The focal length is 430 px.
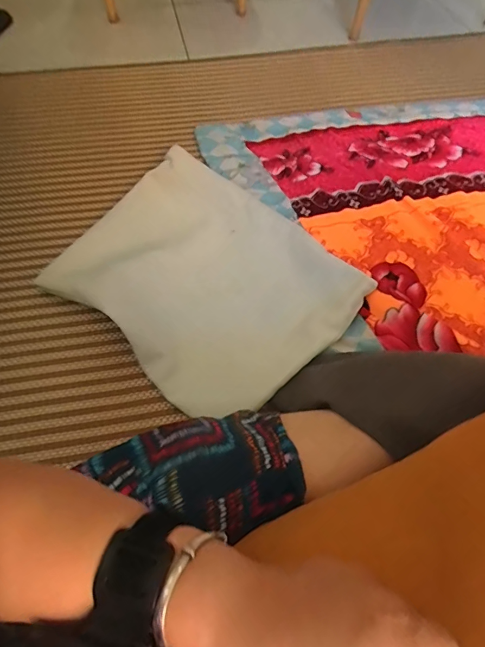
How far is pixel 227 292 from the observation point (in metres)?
0.681

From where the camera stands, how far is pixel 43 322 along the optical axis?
0.653 meters

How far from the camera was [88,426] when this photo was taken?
1.864ft

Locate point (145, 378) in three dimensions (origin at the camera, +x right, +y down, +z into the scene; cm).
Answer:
(-13.7, 7.8, 61.1)

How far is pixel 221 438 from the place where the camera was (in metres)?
0.406

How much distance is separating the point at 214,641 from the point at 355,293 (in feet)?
1.655

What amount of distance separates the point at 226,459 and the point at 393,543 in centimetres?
15.9

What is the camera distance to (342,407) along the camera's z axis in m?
0.503

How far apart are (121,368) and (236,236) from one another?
0.960 feet

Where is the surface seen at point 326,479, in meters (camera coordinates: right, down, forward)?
(0.085, 0.158, 0.439)

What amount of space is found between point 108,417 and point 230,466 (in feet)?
0.806

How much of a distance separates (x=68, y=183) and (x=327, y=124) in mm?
546

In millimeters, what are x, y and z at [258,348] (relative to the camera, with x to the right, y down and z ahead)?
(23, 37, 634)

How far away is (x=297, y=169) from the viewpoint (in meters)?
0.829

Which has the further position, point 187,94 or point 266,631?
point 187,94

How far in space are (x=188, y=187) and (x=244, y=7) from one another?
2.684 ft

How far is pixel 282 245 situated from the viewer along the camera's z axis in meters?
0.716

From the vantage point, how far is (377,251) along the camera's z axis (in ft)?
2.354

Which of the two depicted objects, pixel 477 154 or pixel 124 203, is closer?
pixel 124 203

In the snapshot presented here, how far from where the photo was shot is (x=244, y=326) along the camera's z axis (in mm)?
654

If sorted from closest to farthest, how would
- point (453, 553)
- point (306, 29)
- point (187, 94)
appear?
point (453, 553) → point (187, 94) → point (306, 29)

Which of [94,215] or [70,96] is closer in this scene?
[94,215]

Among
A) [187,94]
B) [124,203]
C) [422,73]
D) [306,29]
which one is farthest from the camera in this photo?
[306,29]
